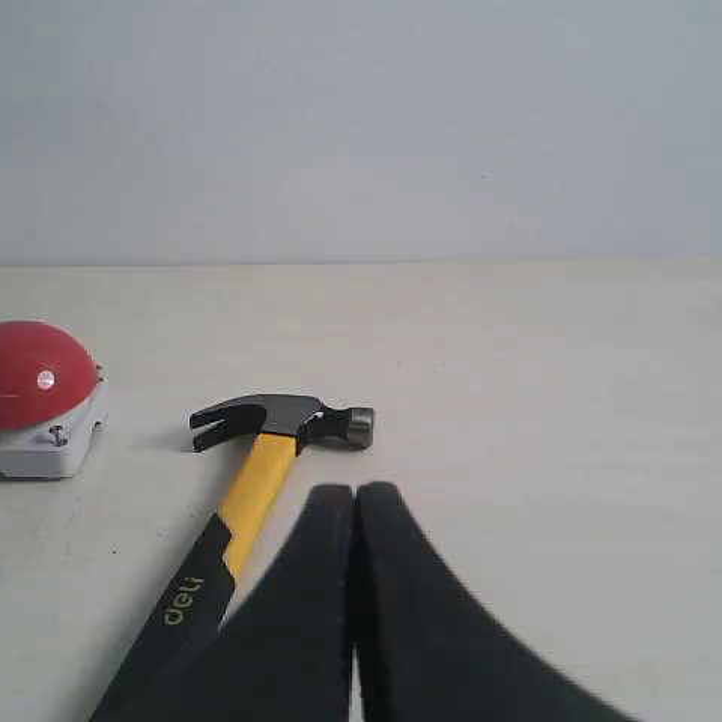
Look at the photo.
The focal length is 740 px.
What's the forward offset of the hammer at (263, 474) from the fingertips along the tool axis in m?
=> around 0.250 metres
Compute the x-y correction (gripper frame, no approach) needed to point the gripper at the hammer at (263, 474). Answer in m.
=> left by 0.044 metres; down by 0.140 metres
